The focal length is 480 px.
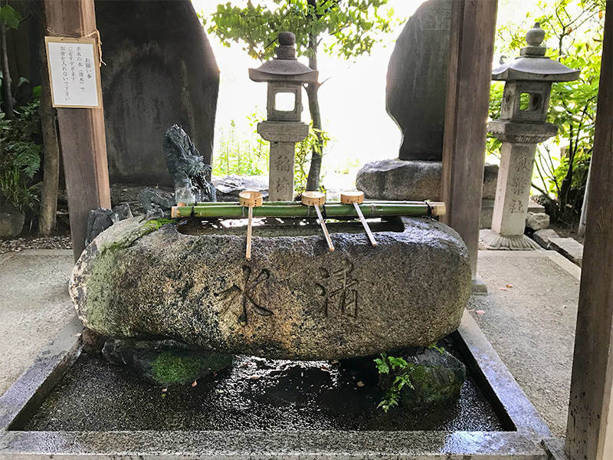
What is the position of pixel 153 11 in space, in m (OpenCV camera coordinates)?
(-1.99, -2.84, 6.20)

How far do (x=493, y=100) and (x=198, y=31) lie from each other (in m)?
4.09

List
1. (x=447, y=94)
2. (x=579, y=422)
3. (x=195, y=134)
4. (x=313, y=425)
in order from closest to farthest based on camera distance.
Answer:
(x=579, y=422)
(x=313, y=425)
(x=447, y=94)
(x=195, y=134)

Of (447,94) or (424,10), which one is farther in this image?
(424,10)

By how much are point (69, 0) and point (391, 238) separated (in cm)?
281

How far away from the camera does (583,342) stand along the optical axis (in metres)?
2.02

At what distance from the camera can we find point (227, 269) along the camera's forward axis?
244 cm

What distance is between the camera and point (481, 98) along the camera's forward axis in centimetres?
385

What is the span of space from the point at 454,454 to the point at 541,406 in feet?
2.97

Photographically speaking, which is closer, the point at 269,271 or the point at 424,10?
the point at 269,271

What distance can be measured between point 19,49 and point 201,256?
17.9 ft

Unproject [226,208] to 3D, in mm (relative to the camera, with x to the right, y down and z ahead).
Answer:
(-479, -131, 2848)

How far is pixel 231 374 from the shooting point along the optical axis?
118 inches

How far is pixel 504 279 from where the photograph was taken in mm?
4719

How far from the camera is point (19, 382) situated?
2678mm

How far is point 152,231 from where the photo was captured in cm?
274

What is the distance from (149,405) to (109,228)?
41.9 inches

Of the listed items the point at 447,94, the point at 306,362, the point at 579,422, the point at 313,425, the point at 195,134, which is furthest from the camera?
the point at 195,134

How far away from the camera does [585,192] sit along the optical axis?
5.98 m

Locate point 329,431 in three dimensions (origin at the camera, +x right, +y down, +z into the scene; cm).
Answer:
(11, 97, 230)

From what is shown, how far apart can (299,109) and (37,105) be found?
3.53 m

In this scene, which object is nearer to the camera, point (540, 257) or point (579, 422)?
point (579, 422)

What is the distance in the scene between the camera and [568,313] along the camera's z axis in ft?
13.2
